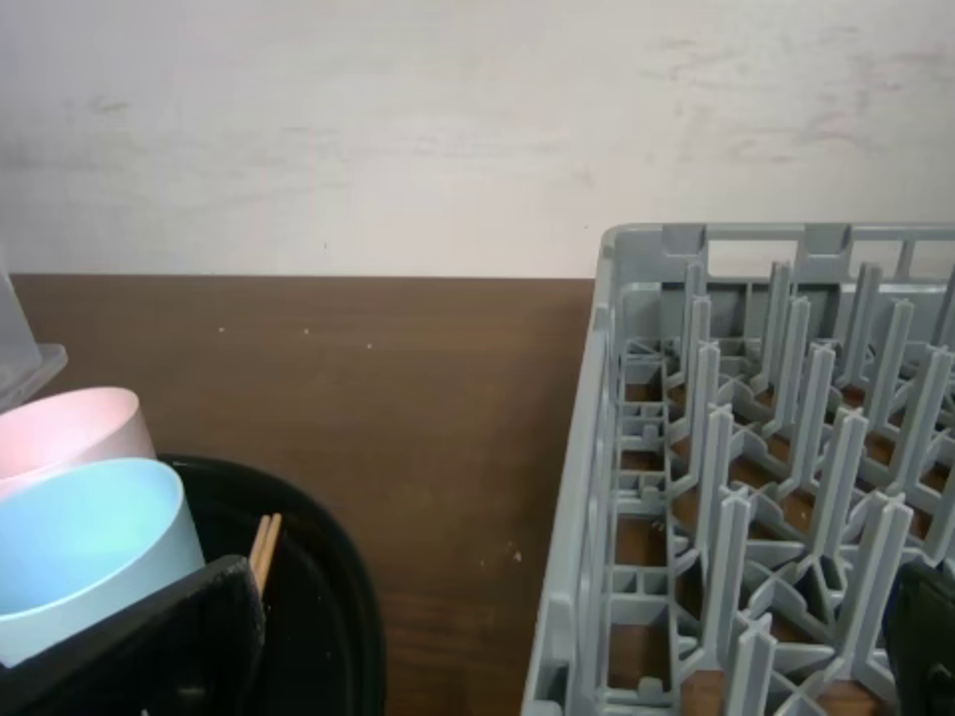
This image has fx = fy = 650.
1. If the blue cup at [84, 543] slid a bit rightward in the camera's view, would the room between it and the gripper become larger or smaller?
smaller
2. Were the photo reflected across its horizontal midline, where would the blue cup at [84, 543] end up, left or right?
left
